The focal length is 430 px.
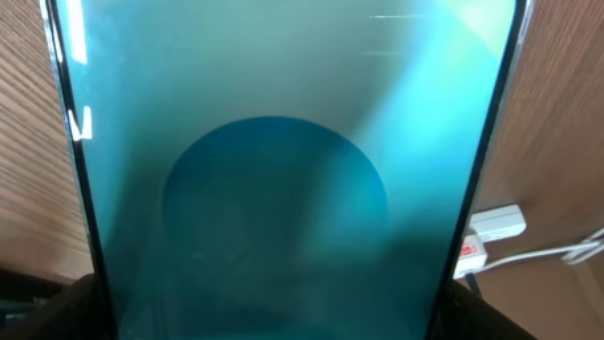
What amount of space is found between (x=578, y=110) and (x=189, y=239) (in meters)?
0.333

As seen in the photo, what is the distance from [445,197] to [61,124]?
0.707 ft

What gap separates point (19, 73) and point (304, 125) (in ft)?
0.590

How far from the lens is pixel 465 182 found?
2.90 inches

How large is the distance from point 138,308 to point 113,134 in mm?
39

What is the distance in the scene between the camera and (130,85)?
63 millimetres

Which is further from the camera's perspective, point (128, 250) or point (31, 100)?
point (31, 100)

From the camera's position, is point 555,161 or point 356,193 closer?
point 356,193

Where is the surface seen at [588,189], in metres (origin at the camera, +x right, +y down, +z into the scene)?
(0.314, 0.020, 0.492)

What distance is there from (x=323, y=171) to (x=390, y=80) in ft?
0.059

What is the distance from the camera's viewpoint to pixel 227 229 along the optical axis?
0.249ft

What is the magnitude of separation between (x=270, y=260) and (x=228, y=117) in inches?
1.14

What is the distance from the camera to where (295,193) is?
73mm

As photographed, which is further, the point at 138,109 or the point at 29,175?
the point at 29,175

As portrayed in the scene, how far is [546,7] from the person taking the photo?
0.216 m

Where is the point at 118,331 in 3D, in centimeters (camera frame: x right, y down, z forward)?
(-3.8, 3.4, 8.9)

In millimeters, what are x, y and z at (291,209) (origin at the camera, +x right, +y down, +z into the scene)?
(-2, 7, 74)

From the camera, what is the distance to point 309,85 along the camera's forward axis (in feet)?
0.208

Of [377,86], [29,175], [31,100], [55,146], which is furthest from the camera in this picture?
[29,175]

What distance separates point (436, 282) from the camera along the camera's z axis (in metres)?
0.084

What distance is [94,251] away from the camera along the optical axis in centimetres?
7.9

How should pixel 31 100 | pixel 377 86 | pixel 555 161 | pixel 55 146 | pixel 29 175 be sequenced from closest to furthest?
pixel 377 86
pixel 31 100
pixel 55 146
pixel 29 175
pixel 555 161

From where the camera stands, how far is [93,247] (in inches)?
3.12
